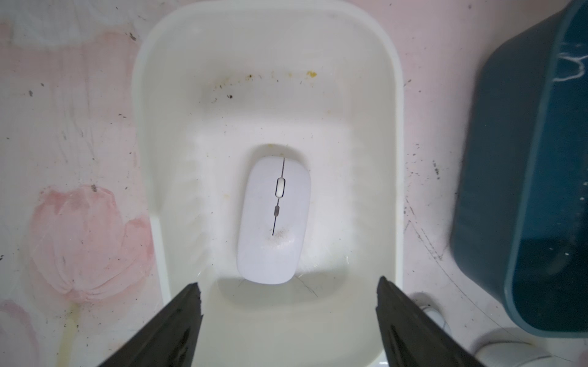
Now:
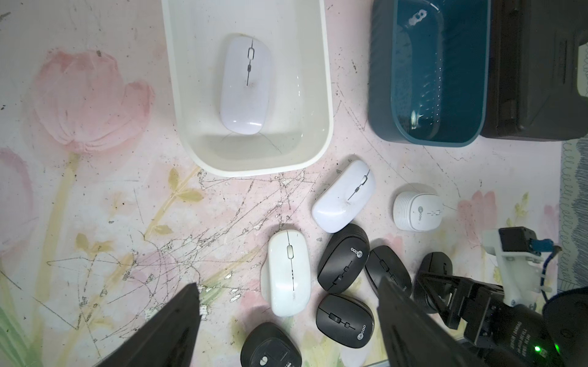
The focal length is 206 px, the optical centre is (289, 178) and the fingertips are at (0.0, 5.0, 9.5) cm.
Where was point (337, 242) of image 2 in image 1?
out of view
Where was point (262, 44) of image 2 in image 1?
[297, 163]
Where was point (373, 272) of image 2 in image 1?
out of view
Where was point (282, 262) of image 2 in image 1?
out of view
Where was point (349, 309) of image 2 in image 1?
out of view
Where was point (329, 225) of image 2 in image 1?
out of view
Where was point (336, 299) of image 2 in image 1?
out of view
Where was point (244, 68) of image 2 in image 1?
[270, 211]
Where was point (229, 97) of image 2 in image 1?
[249, 243]
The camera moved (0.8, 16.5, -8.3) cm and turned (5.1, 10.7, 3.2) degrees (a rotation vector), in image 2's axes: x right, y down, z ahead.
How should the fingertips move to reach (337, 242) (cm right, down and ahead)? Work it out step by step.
In image 1: out of view, so can't triangulate
Estimated depth: about 29.1 cm
Right of the camera: about 6.8 cm
Down from the camera: about 8.4 cm
Offset = (right, down, depth) - fingertips = (6.8, 8.4, 29.1) - (0.0, 5.0, 9.5) = (6.8, 3.4, 19.6) cm
Between the fingers? no
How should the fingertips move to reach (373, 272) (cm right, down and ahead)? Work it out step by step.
In image 1: out of view, so can't triangulate
Estimated depth: about 31.1 cm
Right of the camera: about 12.7 cm
Down from the camera: about 13.2 cm
Offset = (right, down, depth) - fingertips = (12.7, 13.2, 31.1) - (0.0, 5.0, 9.5) = (12.7, 8.2, 21.6) cm
Between the fingers? no
